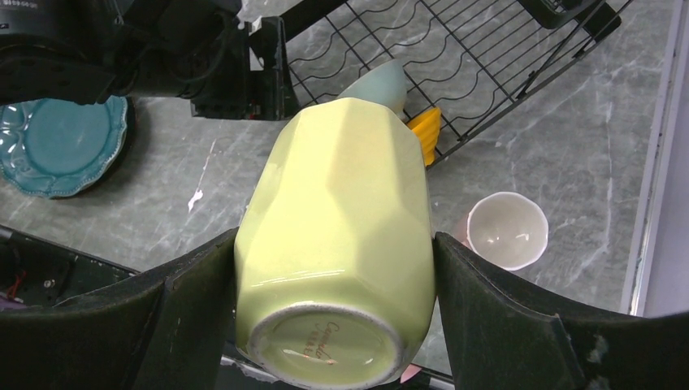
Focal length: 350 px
the teal plate located at (61, 143) camera depth - 519 millimetres
the pale yellow mug located at (337, 219)–the teal plate located at (61, 143) distance - 597 millimetres
the pink mug located at (503, 229) camera depth - 452 millimetres
the spot at (288, 276) z-depth - 98 millimetres
shallower of the spot at (633, 40) and the pale yellow mug located at (337, 219) - the pale yellow mug located at (337, 219)
